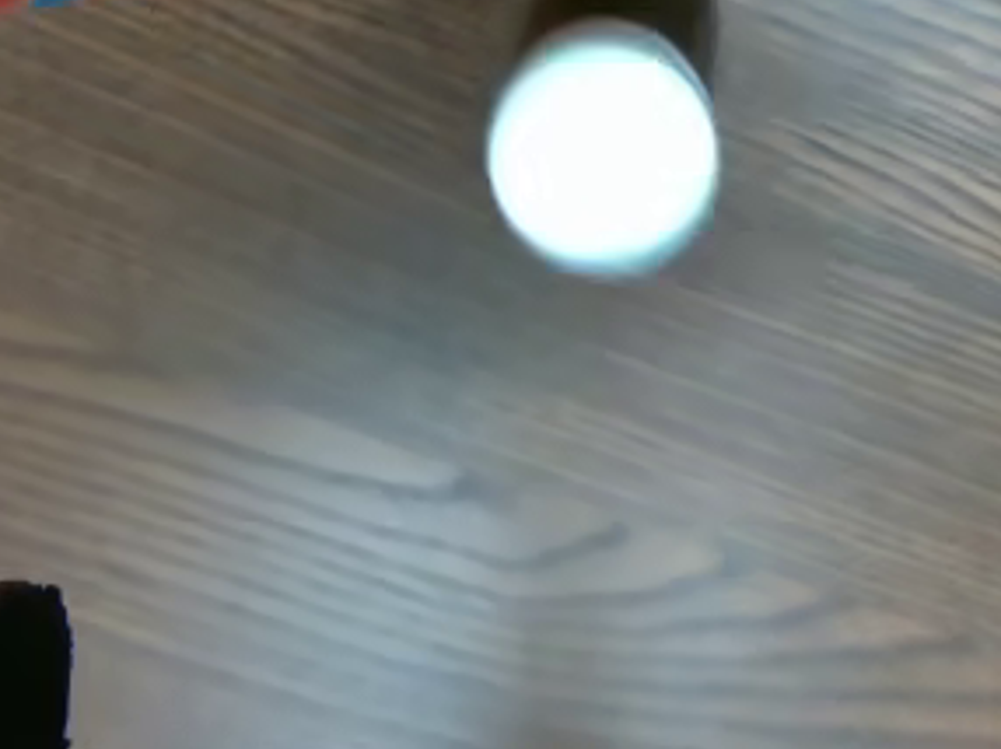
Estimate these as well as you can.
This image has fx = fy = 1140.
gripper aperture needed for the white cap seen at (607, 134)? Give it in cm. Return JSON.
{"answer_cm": 3.1}
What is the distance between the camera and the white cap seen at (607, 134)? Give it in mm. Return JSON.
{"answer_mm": 141}
